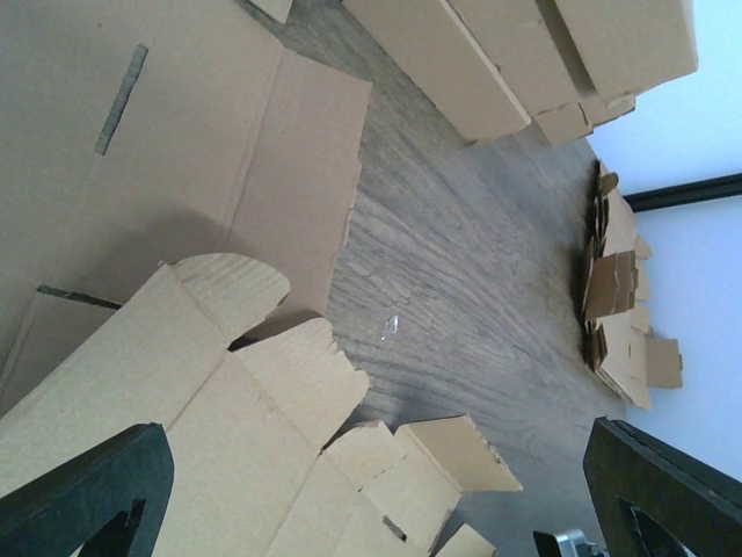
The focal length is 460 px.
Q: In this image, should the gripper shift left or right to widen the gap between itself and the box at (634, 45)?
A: left
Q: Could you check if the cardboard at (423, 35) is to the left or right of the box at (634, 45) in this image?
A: left
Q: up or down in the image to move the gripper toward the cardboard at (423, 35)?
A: up
